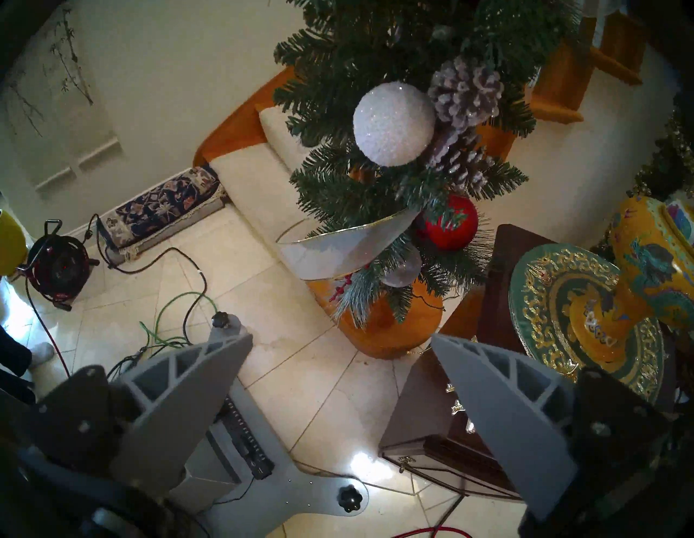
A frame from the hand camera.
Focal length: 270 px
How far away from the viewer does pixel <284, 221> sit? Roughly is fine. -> 116 cm
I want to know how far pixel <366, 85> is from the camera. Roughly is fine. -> 22 cm
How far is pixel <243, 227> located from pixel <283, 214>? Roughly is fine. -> 29 cm
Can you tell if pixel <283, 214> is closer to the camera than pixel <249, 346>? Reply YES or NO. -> NO
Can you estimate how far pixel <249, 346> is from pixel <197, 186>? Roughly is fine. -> 148 cm
